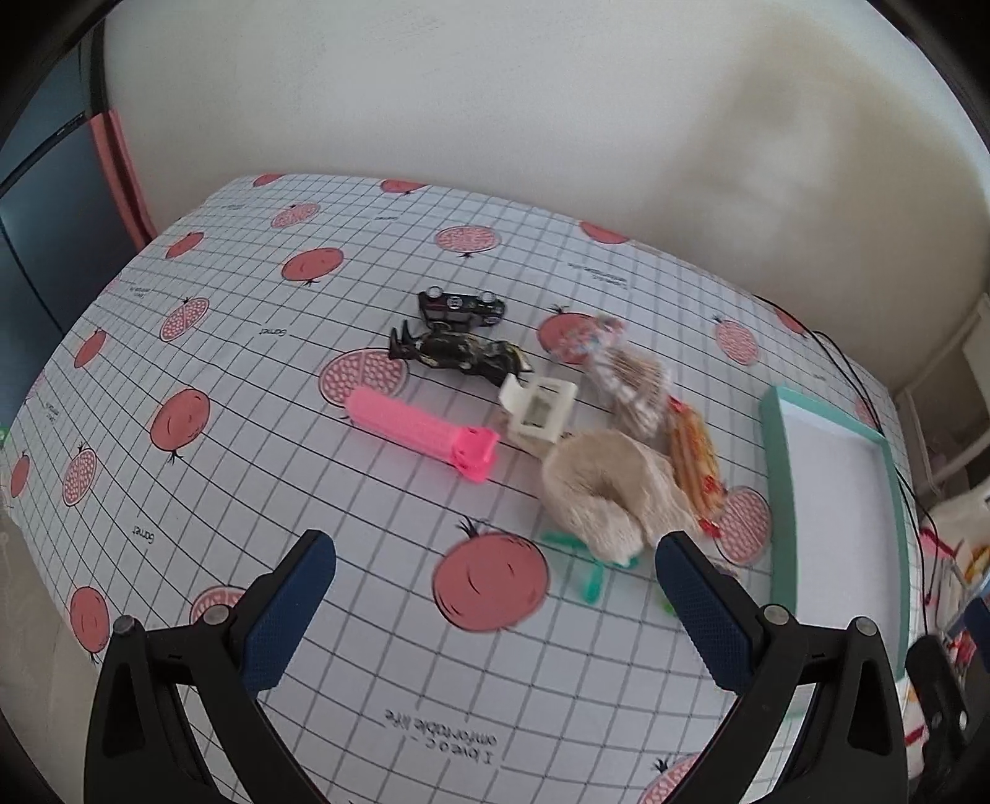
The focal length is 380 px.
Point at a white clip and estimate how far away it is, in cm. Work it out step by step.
Position in the image: (539, 409)
Opposite edges: (499, 403), (567, 423)
Size in pixels = sqrt((567 - 499)^2 + (423 - 403)^2) = 71 px
True size ≈ 4.8 cm
Distance from the camera = focal length * true size / size in pixels = 380 * 4.8 / 71 = 25.7 cm
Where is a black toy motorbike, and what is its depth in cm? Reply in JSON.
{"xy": [458, 353], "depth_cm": 27.5}
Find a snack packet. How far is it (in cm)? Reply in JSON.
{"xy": [697, 461], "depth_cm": 23.9}
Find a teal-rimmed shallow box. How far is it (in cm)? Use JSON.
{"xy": [780, 495], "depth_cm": 24.7}
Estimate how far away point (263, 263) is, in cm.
36.6
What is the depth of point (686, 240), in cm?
44.9
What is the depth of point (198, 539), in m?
0.209
